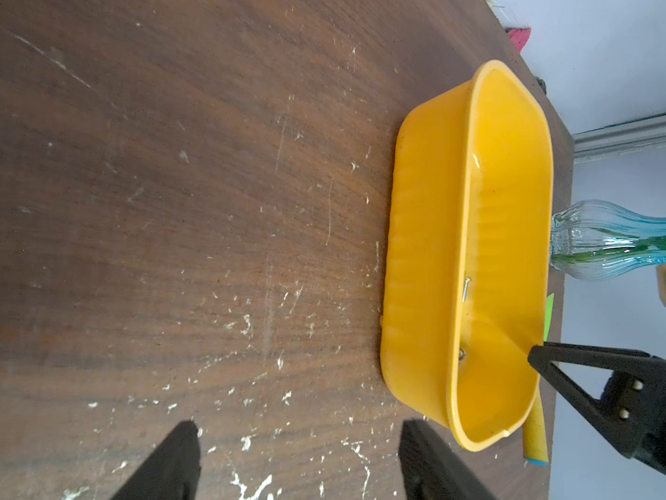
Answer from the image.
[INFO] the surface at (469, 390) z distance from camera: 0.297 meters
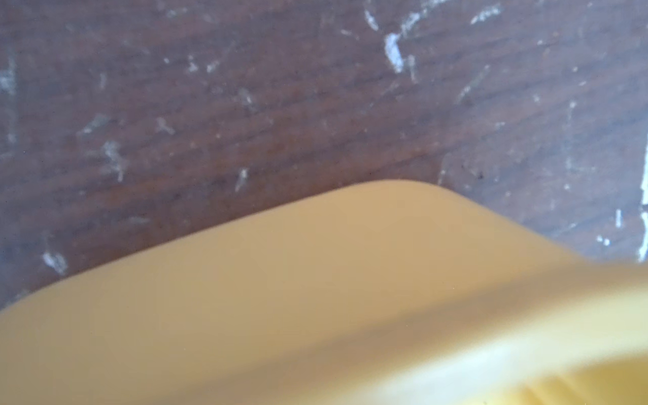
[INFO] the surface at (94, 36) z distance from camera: 0.069 meters
